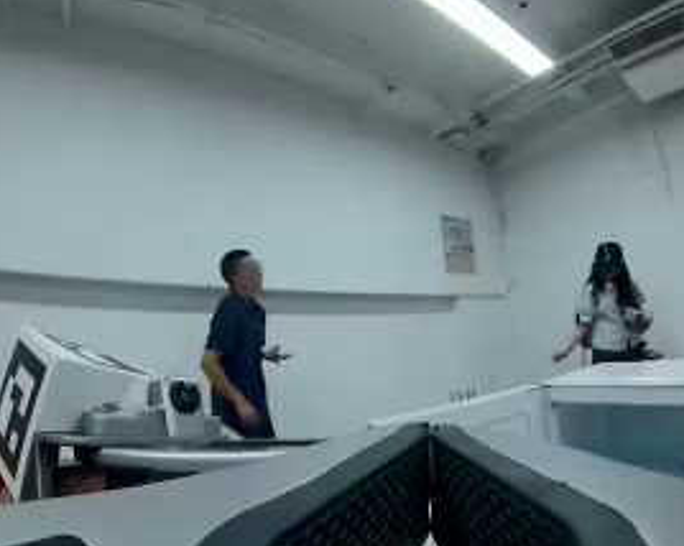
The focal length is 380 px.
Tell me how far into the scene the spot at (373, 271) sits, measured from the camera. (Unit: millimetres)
2910

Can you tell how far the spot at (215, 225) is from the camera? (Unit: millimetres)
2397

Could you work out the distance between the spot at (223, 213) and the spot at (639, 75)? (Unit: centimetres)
297.7

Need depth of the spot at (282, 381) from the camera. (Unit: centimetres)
253.1

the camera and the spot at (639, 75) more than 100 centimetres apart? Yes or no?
yes

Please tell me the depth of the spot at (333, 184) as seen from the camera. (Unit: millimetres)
2821

